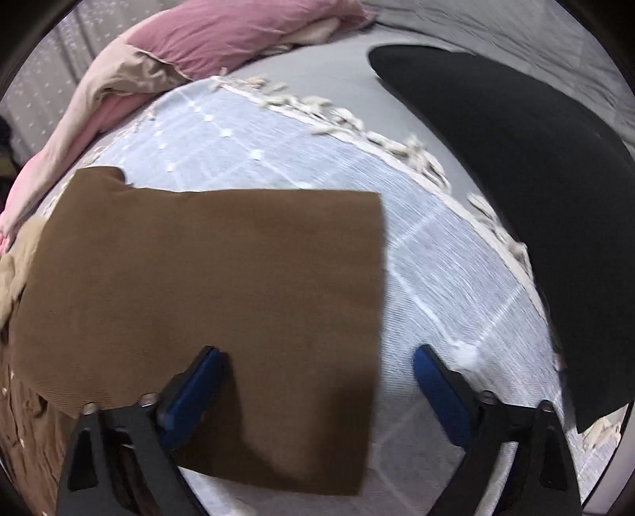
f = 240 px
The photo places the spot at pixel (131, 335) at a depth of 0.102 m.
The spot at pixel (335, 386) has a depth from the camera of 0.099 m.
The z-distance from the camera to the spot at pixel (474, 328) is 0.108 m.
The vector from the spot at pixel (260, 329) to the spot at pixel (474, 328) has a length of 0.109 m.
The segment joining the spot at pixel (335, 386) and the spot at pixel (241, 395) has a length of 0.042 m.
The camera sees the spot at pixel (173, 343) at a depth of 0.106 m.
The estimated depth of the spot at pixel (241, 395) from the camera is 0.097 m.
